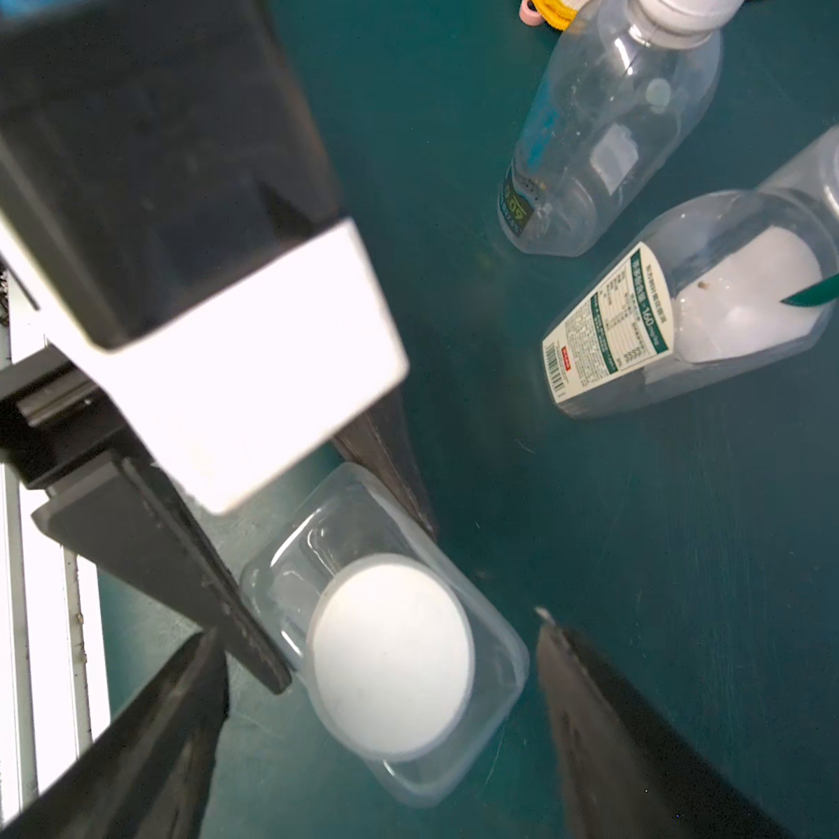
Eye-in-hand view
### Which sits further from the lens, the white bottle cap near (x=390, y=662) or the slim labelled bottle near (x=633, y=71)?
The slim labelled bottle sits farther back.

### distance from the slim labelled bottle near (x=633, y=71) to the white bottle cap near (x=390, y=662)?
I'd say 22.1 cm.

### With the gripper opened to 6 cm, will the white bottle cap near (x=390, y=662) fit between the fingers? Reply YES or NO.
YES

